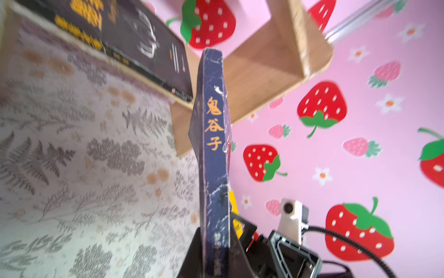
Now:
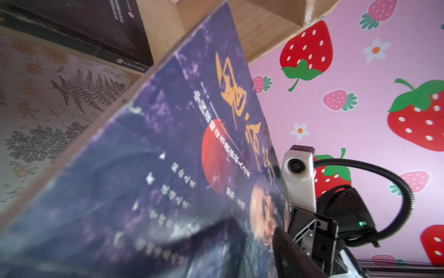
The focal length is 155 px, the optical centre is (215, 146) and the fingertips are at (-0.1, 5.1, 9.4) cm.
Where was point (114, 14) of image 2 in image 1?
[175, 68]
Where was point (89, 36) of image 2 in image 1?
[159, 77]
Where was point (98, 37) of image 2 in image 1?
[164, 79]
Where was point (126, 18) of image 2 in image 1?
[181, 71]
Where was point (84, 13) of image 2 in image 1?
[160, 65]
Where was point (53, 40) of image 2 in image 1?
[142, 74]
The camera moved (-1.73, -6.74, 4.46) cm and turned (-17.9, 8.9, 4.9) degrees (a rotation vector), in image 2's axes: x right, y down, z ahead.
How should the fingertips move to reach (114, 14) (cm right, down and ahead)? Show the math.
Same point in image 1: (175, 68)
Lens distortion: small, but non-square pixels can throw off triangulation
Estimated depth ≈ 16.7 cm
Right of the camera ≈ -10.8 cm
Down from the camera ≈ -13.3 cm
From the fingertips = (right, down, depth) - fingertips = (-10.8, -13.3, 16.7) - (-0.1, 5.1, 9.4) = (-10.7, -18.4, 7.3) cm
Between the fingers? no
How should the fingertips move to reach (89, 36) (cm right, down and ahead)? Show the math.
Same point in image 1: (159, 77)
Lens distortion: small, but non-square pixels can throw off triangulation
Estimated depth ≈ 13.7 cm
Right of the camera ≈ -11.1 cm
Down from the camera ≈ -9.1 cm
From the fingertips = (right, down, depth) - fingertips = (-11.1, -9.1, 13.7) - (-0.1, 5.1, 9.4) = (-11.0, -14.2, 4.3) cm
Between the fingers? no
